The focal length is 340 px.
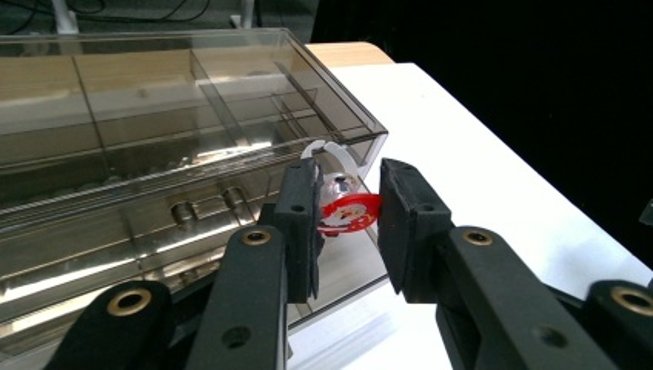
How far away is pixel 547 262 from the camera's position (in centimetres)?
32.4

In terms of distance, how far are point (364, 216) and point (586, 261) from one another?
0.35m

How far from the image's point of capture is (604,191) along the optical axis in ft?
2.38

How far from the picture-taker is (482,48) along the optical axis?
0.93 meters

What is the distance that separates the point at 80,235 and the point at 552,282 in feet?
1.19

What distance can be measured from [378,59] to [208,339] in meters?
0.54

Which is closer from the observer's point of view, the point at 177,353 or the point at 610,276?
the point at 177,353

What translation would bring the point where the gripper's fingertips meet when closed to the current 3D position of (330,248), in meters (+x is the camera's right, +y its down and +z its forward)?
(-0.007, 0.043, 0.154)

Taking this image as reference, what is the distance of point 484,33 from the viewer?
0.92 metres

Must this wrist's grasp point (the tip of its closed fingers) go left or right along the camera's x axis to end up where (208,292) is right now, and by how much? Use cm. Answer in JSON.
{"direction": "left", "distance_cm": 3.5}

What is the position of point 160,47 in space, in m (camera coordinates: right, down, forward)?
(-0.110, -0.091, 0.220)

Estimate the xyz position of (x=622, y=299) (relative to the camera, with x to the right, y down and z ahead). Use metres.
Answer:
(0.054, 0.021, 0.060)

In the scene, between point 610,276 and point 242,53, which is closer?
point 242,53

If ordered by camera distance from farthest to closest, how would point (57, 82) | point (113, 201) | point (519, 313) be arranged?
point (57, 82) → point (113, 201) → point (519, 313)

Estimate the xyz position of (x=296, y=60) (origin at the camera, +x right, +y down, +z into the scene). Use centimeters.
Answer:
(-2.3, -9.6, 25.8)

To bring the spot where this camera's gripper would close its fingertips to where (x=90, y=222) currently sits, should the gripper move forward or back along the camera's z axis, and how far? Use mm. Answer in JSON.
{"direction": "forward", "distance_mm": 24}

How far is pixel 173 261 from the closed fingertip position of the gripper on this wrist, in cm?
12.1

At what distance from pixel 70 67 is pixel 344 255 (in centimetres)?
21.9

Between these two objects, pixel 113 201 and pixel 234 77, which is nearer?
pixel 113 201

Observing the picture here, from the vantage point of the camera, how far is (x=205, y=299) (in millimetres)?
71

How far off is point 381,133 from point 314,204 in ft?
0.42

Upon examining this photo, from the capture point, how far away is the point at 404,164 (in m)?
0.10

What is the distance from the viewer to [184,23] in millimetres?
1673

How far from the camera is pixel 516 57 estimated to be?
850 millimetres

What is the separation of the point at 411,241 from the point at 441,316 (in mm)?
19

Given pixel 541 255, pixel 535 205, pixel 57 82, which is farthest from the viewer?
pixel 535 205

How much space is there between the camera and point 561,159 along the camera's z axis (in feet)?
2.61
